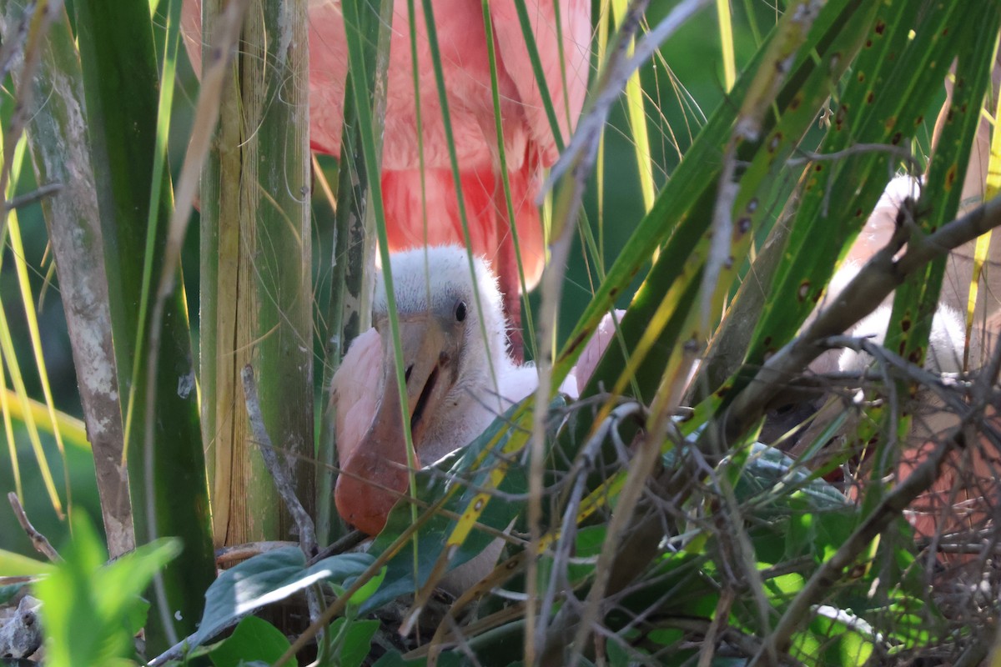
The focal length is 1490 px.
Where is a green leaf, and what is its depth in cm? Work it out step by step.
Pixel: (457, 500)
Edges: (365, 610), (517, 406)
Size in the image = √((517 − 365)² + (610 − 406)²) = 254 px
True size ≈ 8.8 cm
Depth = focal length × true size / size in the image = 1490 × 8.8 / 254 = 51.6 cm
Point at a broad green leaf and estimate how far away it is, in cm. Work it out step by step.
Pixel: (269, 585)
Edges: (202, 615), (369, 555)
Size in the image = √((369 − 202)² + (615 − 555)²) = 177 px
True size ≈ 5.9 cm
Depth = focal length × true size / size in the image = 1490 × 5.9 / 177 = 49.7 cm
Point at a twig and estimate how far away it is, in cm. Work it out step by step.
Pixel: (282, 482)
Edges: (244, 366), (319, 616)
Size in the image = √((319 − 244)² + (616 − 366)²) = 261 px
True size ≈ 10.9 cm
Depth = focal length × true size / size in the image = 1490 × 10.9 / 261 = 62.2 cm
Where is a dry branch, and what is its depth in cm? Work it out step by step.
Pixel: (32, 531)
Edges: (7, 494), (55, 562)
Size in the image = √((55 − 7)² + (562 − 494)²) = 83 px
True size ≈ 3.5 cm
Depth = focal length × true size / size in the image = 1490 × 3.5 / 83 = 62.8 cm
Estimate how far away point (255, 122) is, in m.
0.624
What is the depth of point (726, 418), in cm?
47.7
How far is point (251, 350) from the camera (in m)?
0.653
